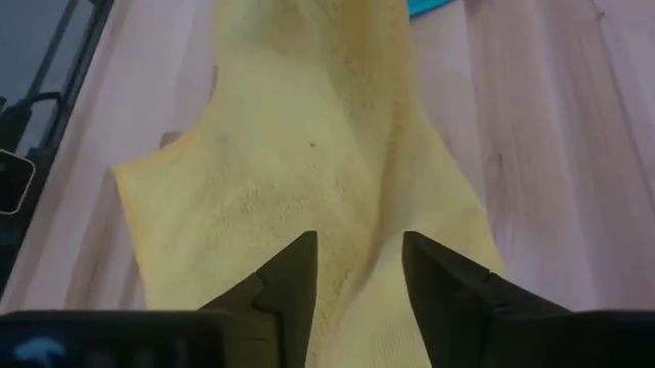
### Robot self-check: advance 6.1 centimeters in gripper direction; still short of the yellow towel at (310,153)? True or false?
True.

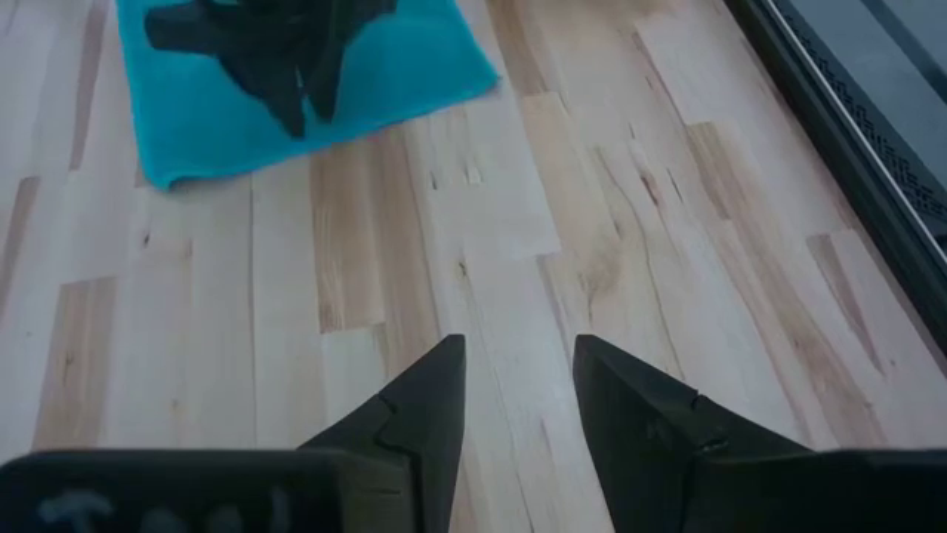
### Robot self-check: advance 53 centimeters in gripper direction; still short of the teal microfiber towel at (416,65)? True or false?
False.

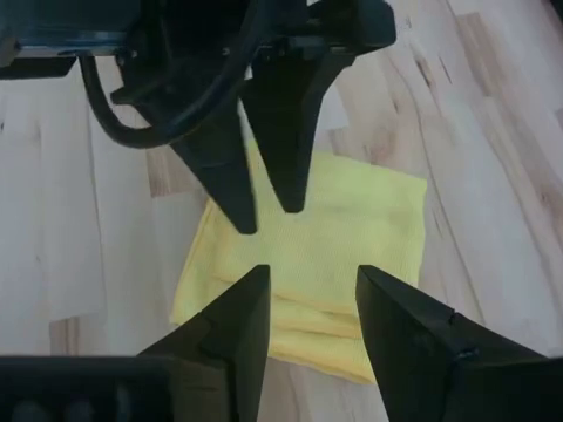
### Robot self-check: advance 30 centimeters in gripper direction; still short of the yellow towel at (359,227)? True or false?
False.

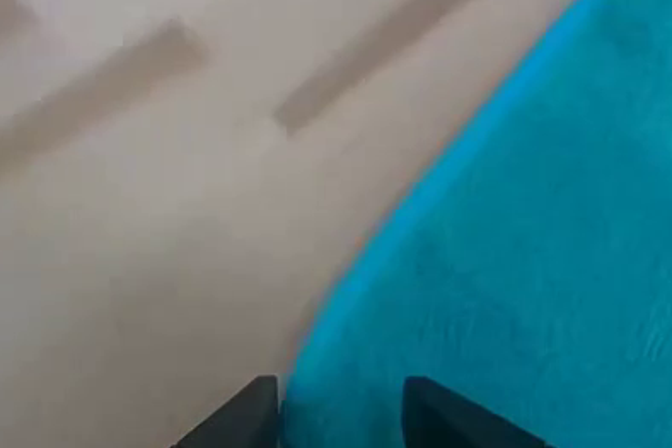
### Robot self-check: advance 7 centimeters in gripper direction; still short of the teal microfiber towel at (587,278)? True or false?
False.

